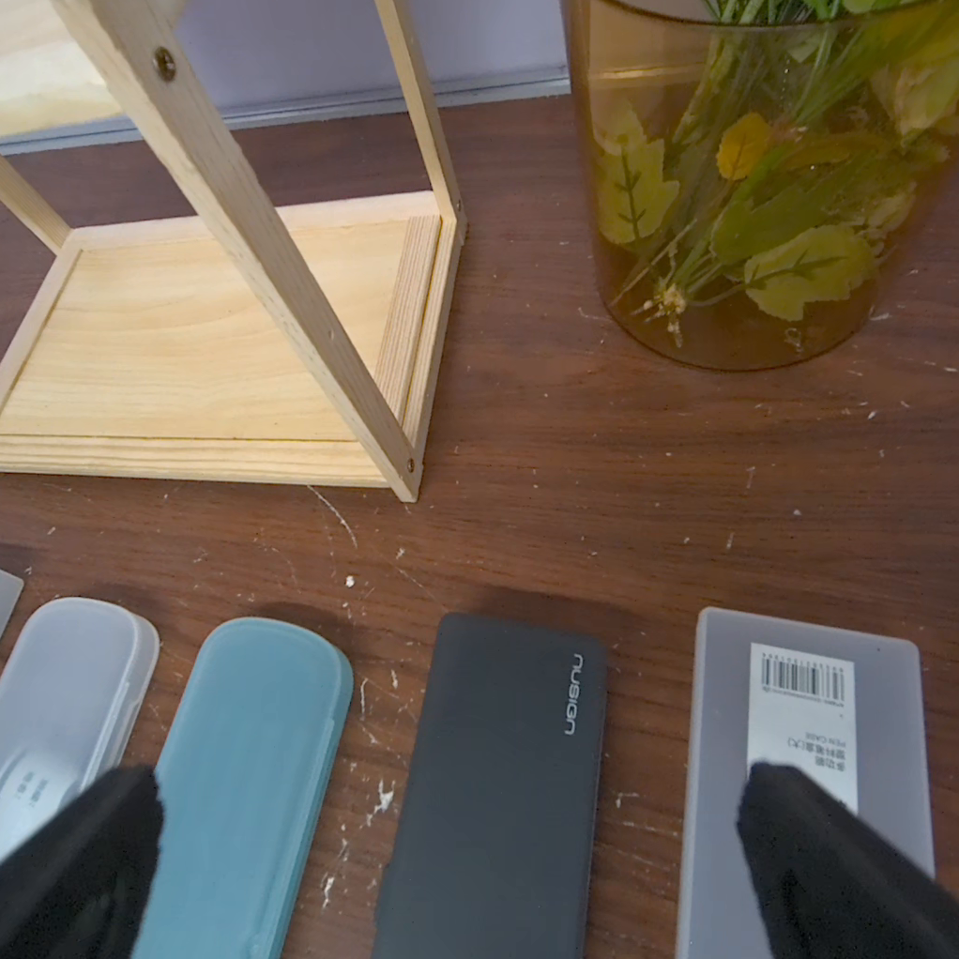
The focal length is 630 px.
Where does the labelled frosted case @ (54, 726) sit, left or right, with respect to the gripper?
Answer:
left
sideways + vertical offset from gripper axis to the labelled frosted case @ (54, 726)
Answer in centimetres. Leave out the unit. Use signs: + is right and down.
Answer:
-18.0, 16.6
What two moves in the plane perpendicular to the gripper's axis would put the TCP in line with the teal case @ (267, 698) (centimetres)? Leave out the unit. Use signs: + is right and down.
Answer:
-6.9, 13.4
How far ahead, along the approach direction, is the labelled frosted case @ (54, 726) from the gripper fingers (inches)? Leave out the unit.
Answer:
6.1
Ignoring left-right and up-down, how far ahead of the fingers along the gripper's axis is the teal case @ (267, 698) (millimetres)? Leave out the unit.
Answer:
143
